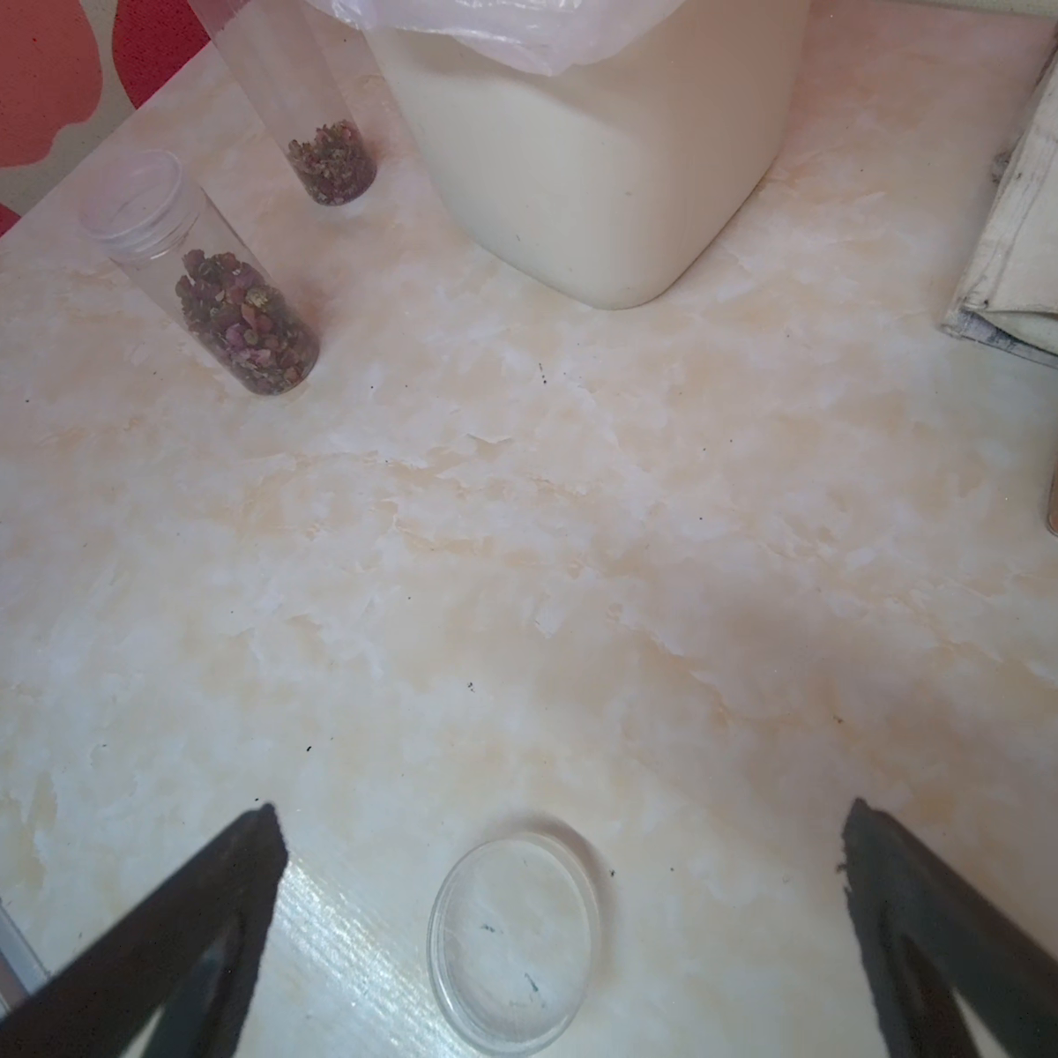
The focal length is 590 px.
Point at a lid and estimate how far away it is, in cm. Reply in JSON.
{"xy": [515, 920], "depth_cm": 23.5}
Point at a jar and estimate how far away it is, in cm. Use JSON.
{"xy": [151, 218], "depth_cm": 27.6}
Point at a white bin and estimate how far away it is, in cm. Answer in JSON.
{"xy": [597, 167], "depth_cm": 25.9}
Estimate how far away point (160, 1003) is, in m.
0.069
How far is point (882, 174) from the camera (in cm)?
35.3
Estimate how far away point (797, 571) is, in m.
0.269
